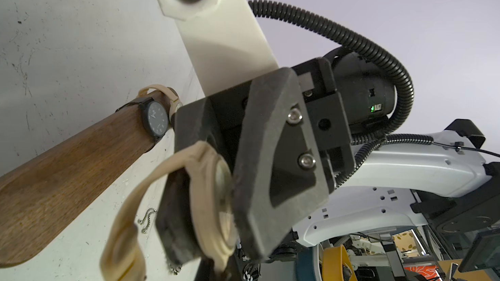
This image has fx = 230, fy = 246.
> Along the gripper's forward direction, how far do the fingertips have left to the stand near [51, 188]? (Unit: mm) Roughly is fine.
Estimated 64 millimetres.
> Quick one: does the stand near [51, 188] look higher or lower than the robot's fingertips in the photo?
In the photo, the stand near [51, 188] appears higher than the robot's fingertips.
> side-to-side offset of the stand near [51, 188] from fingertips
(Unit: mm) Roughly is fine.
Estimate: 118 millimetres to the left.
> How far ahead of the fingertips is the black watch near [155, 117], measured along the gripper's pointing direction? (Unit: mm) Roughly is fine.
It's 187 millimetres.
